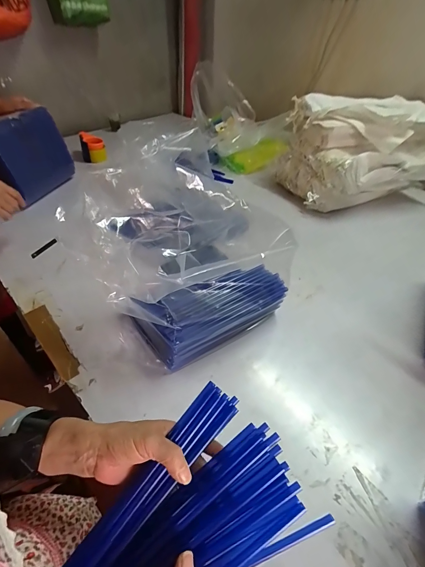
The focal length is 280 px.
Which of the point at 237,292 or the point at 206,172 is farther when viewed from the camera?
the point at 206,172

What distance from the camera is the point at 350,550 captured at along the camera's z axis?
31.5cm

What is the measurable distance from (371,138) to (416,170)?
0.162 metres

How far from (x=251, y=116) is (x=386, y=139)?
57.0 cm

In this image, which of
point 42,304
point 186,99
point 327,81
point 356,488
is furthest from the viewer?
point 186,99

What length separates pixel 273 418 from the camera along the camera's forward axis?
42.4cm

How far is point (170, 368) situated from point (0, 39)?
1438 mm

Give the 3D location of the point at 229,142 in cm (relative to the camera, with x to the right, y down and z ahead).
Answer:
(5.2, -50.7, 108.7)

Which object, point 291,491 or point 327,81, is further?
point 327,81

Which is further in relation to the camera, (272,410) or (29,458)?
(272,410)

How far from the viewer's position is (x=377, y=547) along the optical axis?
0.319 m

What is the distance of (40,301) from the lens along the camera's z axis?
57.2 centimetres

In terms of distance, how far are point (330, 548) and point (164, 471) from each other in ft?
0.729

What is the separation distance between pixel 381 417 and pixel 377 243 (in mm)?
465

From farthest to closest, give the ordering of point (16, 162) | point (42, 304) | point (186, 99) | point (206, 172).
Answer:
point (186, 99), point (206, 172), point (16, 162), point (42, 304)

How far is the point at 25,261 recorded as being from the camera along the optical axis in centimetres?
67.6

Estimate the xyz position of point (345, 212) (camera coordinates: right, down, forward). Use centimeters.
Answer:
(39.5, -20.6, 91.1)

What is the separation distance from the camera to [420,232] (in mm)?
753

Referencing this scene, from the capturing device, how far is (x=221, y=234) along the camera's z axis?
71.4cm

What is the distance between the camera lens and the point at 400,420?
0.433 m

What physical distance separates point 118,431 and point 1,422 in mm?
137

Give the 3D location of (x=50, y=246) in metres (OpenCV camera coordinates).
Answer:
(-0.426, -0.092, 0.718)

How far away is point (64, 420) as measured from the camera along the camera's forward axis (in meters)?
0.289
